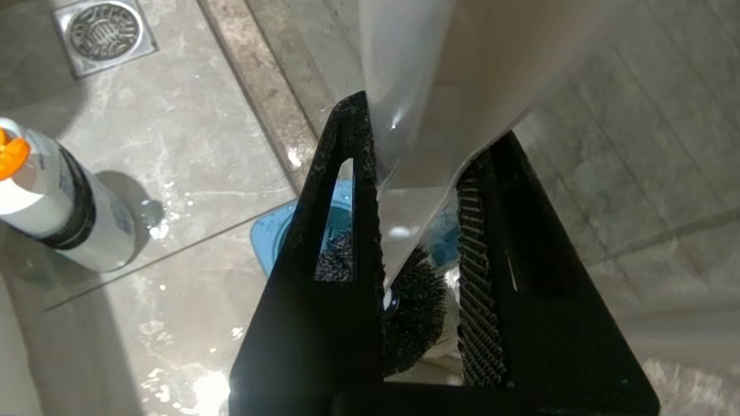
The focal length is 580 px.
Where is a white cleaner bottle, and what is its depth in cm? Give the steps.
Position in the image: (30, 184)
Endpoints: (21, 232), (69, 153)
Size in pixels = √((69 - 21)² + (232 - 153)²) = 92 px
Real size ≈ 6.7 cm
Distance from the camera = focal length · real size / size in pixels = 580 · 6.7 / 92 = 42.2 cm
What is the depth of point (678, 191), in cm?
69.2
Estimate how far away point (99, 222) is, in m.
0.494
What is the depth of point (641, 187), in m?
0.688
